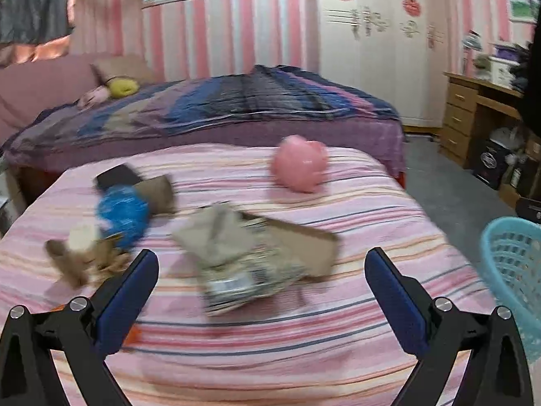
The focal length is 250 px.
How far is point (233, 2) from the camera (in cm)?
228.5
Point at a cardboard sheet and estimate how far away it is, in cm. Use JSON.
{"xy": [309, 248], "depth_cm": 27.7}
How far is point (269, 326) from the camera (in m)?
0.194
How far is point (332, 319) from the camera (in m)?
0.195
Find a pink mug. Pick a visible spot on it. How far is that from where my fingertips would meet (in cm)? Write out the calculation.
Where the fingertips would meet: pixel (259, 247), depth ≈ 13.1 cm
Pink mug: pixel (299, 164), depth ≈ 36.6 cm
Ahead = object depth - fingertip depth = 36.6 - 13.1 = 23.5 cm
Right of the fingertips ≈ 5.7 cm
Down from the fingertips ≈ -5.9 cm
Distance = √(ahead² + right² + down²) = √(23.5² + 5.7² + (-5.9)²) = 24.9 cm
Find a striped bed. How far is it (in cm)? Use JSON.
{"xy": [260, 371], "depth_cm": 15.4}
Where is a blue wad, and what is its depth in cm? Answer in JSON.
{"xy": [122, 213], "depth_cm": 28.5}
